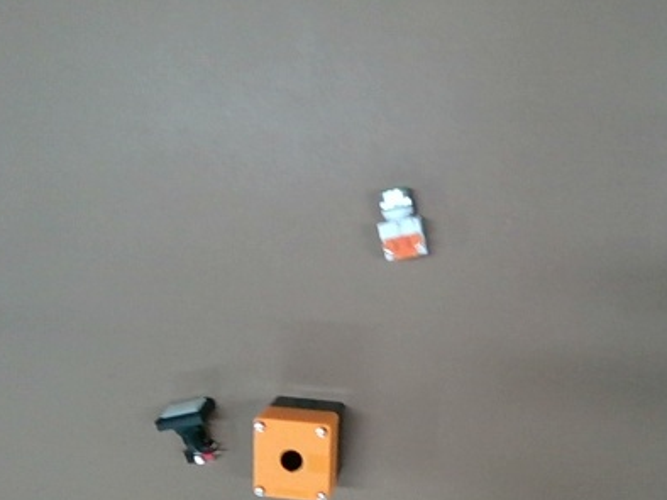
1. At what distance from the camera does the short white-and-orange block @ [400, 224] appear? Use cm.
58.9 cm.
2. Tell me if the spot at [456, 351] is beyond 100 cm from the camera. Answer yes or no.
No.
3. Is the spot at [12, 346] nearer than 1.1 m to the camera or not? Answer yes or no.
Yes.
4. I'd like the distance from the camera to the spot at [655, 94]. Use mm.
554 mm.
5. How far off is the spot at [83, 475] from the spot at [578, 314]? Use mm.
542 mm.
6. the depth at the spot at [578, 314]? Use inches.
23.2 in.
